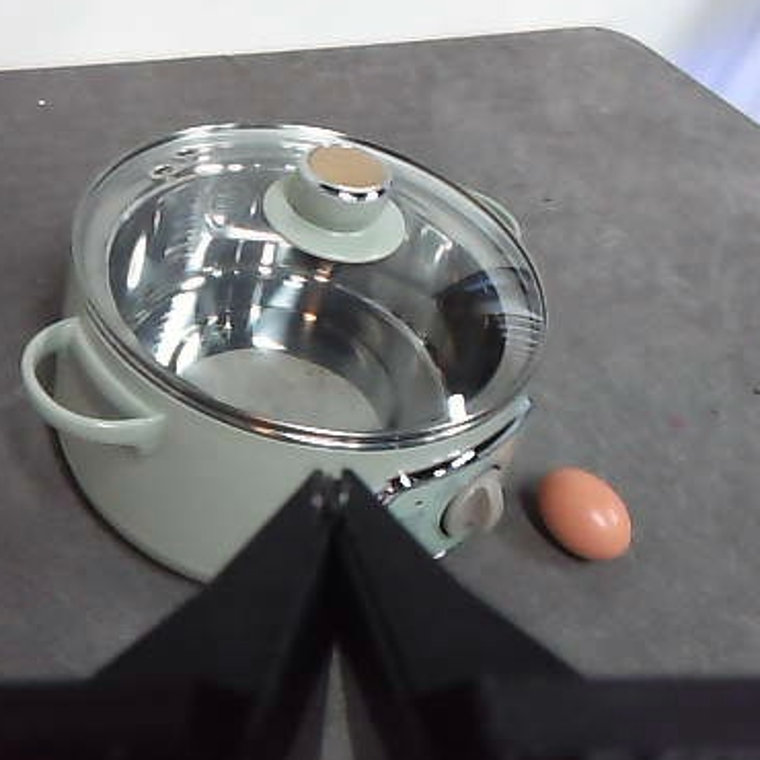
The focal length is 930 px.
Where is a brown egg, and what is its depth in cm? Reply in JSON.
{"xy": [584, 512], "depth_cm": 52.0}
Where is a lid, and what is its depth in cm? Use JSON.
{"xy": [313, 290], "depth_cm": 56.3}
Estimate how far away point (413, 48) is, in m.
1.003
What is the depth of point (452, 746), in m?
0.062
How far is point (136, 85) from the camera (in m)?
0.817
